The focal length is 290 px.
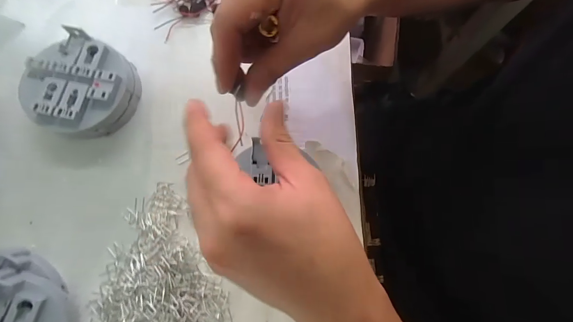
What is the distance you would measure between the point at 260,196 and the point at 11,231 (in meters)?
0.30

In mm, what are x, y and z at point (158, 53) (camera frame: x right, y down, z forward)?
(-146, -123, 338)

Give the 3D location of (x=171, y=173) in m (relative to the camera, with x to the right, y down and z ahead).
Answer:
(-0.120, 0.013, 0.308)

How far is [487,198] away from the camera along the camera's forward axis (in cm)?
34.9

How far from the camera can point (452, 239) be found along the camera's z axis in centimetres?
34.8

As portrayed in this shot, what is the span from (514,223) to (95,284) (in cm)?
44.1

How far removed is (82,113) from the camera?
0.938 ft

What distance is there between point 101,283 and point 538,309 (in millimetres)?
419

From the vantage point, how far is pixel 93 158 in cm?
31.0

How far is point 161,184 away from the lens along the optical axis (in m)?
0.31

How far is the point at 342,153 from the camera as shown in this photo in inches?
12.28

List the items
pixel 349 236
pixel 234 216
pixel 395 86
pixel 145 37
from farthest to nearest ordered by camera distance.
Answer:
1. pixel 395 86
2. pixel 145 37
3. pixel 349 236
4. pixel 234 216

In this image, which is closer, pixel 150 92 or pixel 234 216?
pixel 234 216

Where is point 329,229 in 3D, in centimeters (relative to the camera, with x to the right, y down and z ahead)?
(2.3, 3.6, 15.4)

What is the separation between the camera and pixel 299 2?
0.617 feet

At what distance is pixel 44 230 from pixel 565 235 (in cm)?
52.3

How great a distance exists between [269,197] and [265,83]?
103 mm

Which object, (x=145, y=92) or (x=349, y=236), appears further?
(x=145, y=92)

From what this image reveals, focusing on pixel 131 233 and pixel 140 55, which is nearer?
pixel 131 233

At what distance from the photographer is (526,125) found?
33.5cm

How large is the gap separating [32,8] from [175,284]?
35.5cm

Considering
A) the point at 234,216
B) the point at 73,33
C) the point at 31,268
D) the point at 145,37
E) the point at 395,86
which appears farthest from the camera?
the point at 395,86

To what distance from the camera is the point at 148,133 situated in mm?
320
